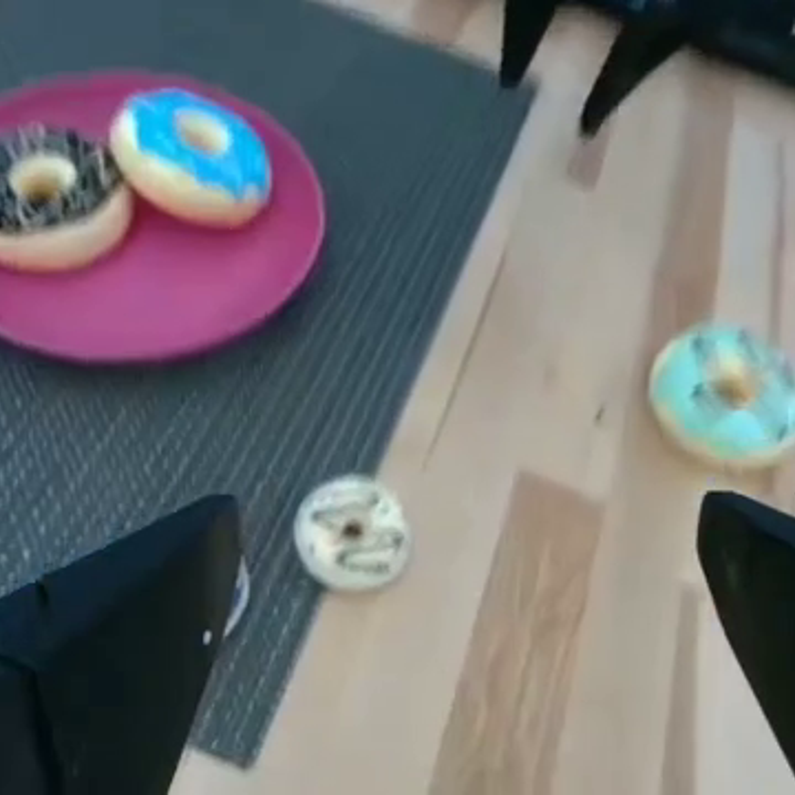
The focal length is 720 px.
Q: Tell me how much farther the gripper must advance to line up with the tiny donut near column 727, row 389.
A: approx. 25.4 centimeters
Q: For the next grasp on the tiny donut near column 727, row 389, shift left or shift right?
A: right
